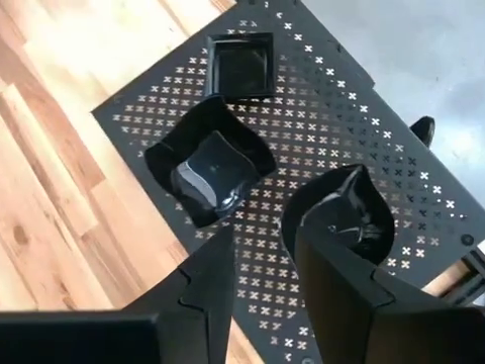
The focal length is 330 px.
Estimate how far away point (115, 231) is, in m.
0.466
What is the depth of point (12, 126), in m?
0.512
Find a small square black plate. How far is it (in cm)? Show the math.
Pixel: (243, 56)
Edge pixels: (208, 66), (274, 66)
Size in pixels = 274 - 208 = 66 px
Real size ~ 6.1 cm
Distance = focal length * real size / size in pixels = 330 * 6.1 / 66 = 30.5 cm
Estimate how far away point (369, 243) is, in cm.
26.1
